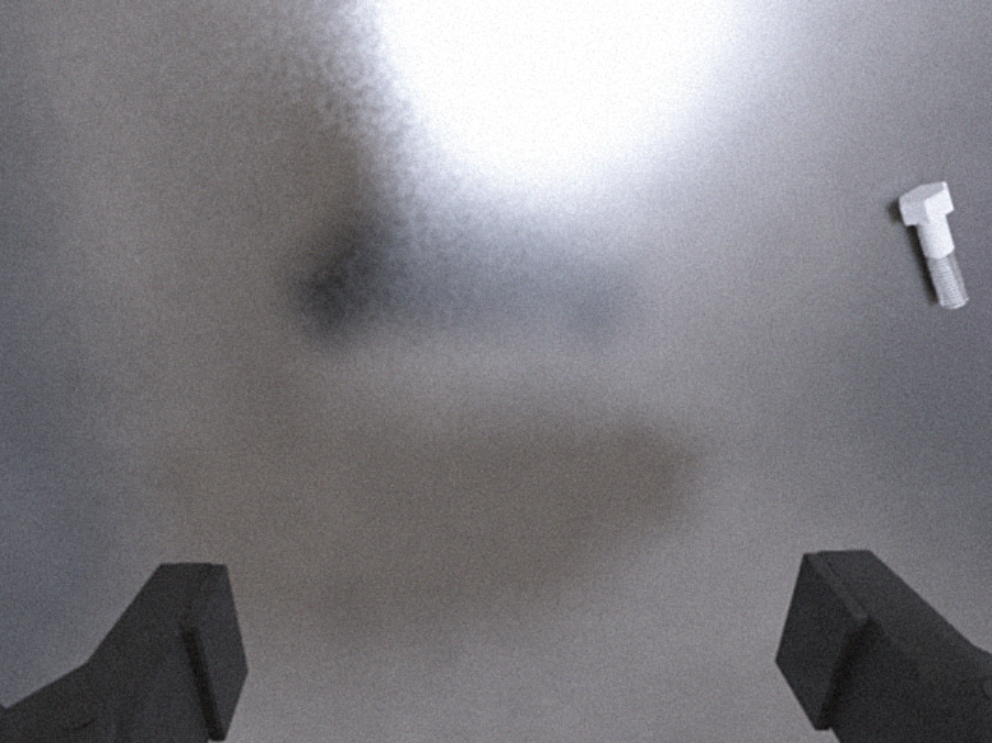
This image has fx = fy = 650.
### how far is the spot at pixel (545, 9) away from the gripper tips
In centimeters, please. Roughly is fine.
13 cm

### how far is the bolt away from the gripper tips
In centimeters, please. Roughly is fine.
14 cm

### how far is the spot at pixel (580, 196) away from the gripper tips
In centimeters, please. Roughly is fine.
10 cm

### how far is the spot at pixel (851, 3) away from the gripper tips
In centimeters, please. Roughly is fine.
15 cm

